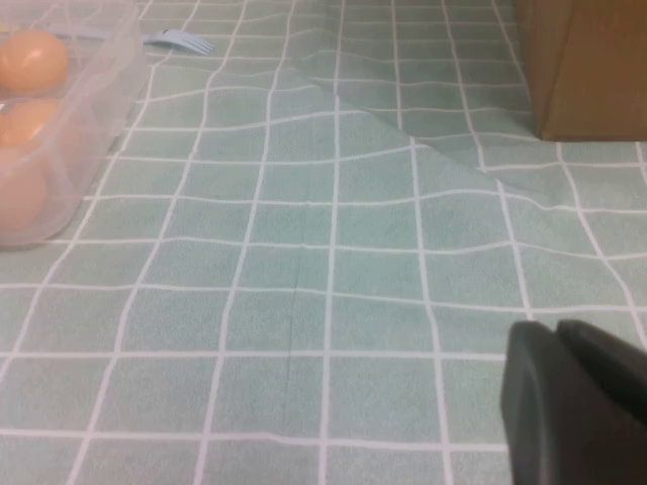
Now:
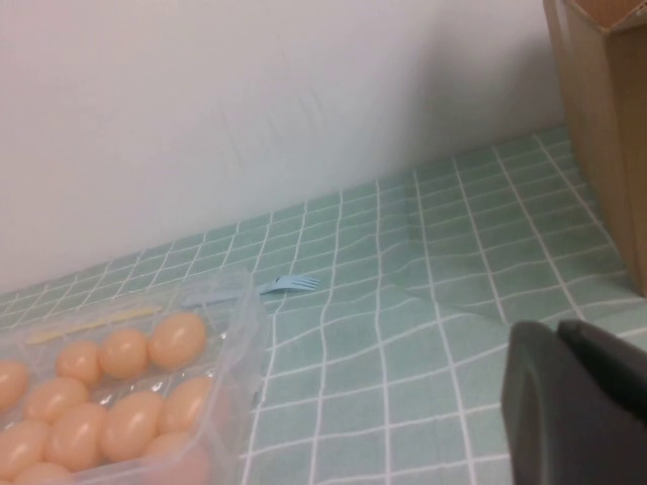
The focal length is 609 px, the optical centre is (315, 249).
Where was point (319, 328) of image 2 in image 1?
[204, 92]
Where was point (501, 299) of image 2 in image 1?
[403, 110]
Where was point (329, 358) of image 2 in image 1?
[207, 124]
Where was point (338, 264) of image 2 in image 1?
[239, 34]
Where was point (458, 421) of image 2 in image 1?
[330, 211]
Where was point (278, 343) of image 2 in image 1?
[152, 97]
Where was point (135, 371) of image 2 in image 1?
out of view
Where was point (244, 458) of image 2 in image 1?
[89, 199]
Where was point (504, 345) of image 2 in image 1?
[395, 151]
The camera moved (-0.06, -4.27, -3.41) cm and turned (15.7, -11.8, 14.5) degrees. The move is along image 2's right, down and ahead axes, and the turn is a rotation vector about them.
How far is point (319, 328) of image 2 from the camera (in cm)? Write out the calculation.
Same point in image 1: (204, 92)
Lens distortion: small
Without the rotation = (204, 92) rotated by (-15.7, 11.8, -14.5) degrees = (318, 278)
Shift in y = 278 - 328 = -50 px
Pixels from centre = 278 - 249 = 29 px
Depth = (focal length * move down - pixels from centre * move ahead) / shift = (609 * (-4.27) - 29 * (-3.41)) / (-50) = (-2600.43 - (-98.89)) / (-50) = -2501.54 / (-50) = 50.0 cm
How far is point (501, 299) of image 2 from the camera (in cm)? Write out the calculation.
Same point in image 1: (403, 110)
Lens distortion: small
Without the rotation = (403, 110) rotated by (-15.7, 11.8, -14.5) degrees = (514, 242)
Shift in y = 242 - 299 = -57 px
Pixels from centre = 242 - 249 = -7 px
Depth = (focal length * move down - pixels from centre * move ahead) / shift = (609 * (-4.27) - (-7) * (-3.41)) / (-57) = (-2600.43 - 23.87) / (-57) = -2624.3 / (-57) = 46.0 cm
